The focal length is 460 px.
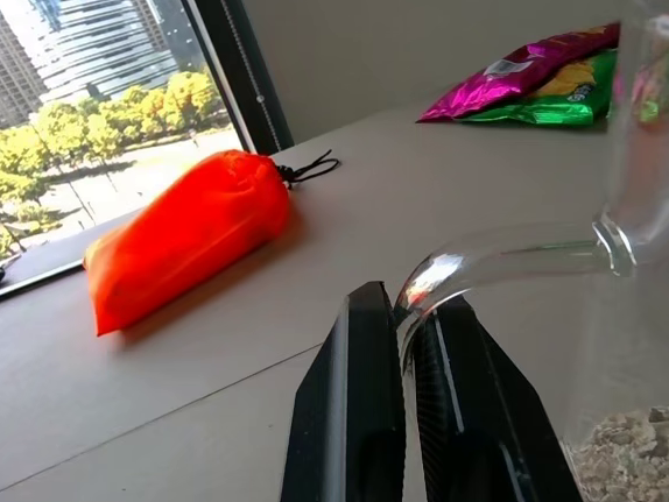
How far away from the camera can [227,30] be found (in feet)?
2.444

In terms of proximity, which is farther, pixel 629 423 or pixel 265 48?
pixel 265 48

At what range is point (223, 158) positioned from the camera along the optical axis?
0.380 meters

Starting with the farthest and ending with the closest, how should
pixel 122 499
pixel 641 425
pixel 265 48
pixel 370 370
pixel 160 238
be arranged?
1. pixel 265 48
2. pixel 160 238
3. pixel 122 499
4. pixel 641 425
5. pixel 370 370

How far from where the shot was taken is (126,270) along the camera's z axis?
318 mm

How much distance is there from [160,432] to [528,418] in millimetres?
197

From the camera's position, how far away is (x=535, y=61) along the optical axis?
421 mm

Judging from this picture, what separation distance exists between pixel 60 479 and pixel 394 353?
213 millimetres

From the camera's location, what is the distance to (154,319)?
0.314m

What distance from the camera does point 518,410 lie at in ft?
0.204

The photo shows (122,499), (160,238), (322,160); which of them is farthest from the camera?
(322,160)

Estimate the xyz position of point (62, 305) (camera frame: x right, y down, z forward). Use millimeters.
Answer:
(-225, 46, 384)

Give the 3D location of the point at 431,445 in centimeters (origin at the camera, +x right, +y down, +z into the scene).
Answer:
(1.5, 3.0, 6.9)

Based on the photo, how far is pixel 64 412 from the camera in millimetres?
254

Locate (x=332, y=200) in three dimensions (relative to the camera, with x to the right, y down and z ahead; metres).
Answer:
(-0.001, -0.043, 0.403)

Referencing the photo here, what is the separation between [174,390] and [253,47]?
66.3 cm

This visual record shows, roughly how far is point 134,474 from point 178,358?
0.077 meters

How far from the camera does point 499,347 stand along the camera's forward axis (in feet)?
0.237

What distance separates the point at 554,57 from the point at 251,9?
19.95 inches

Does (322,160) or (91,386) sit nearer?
(91,386)

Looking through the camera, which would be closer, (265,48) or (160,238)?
(160,238)

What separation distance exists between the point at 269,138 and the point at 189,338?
61.5cm

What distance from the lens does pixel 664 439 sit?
13.2 centimetres
